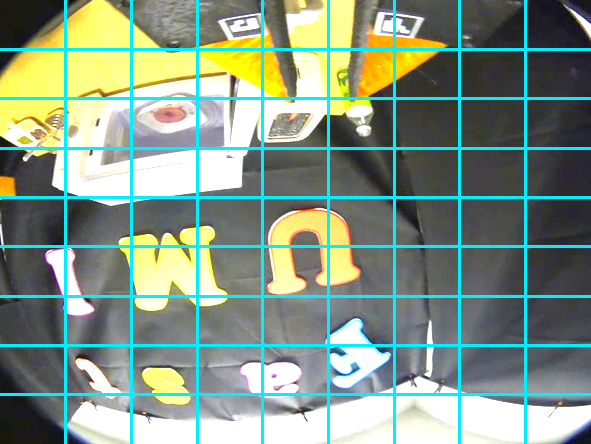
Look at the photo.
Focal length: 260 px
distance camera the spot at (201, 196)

roughly 73.8 centimeters

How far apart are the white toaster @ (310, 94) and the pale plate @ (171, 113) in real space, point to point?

roughly 32.7 centimeters

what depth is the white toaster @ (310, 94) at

roughly 37.4 centimeters

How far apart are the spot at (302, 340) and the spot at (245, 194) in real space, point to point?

roughly 59.2 centimeters

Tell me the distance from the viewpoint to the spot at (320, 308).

roughly 79.3 centimeters

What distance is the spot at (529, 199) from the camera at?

roughly 44.7 centimeters

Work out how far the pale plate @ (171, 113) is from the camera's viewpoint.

roughly 47.3 centimeters

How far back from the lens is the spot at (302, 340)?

roughly 79.0 centimeters

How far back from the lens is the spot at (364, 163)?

roughly 79.0 centimeters

